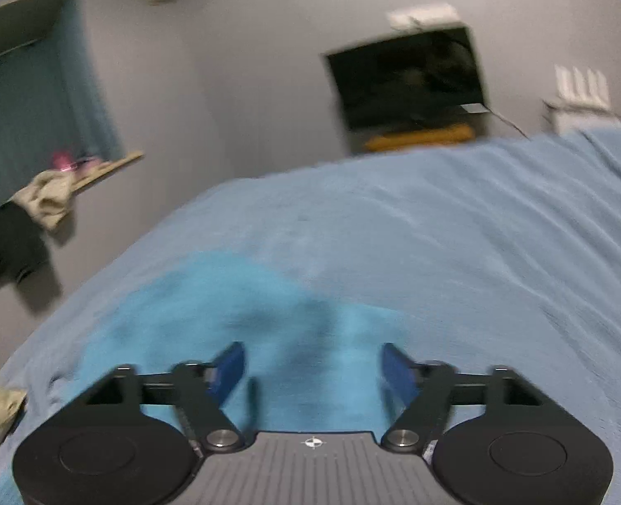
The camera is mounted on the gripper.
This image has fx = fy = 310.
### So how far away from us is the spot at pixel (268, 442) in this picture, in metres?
0.05m

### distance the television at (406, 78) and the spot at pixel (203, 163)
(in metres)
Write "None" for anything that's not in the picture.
1.58m

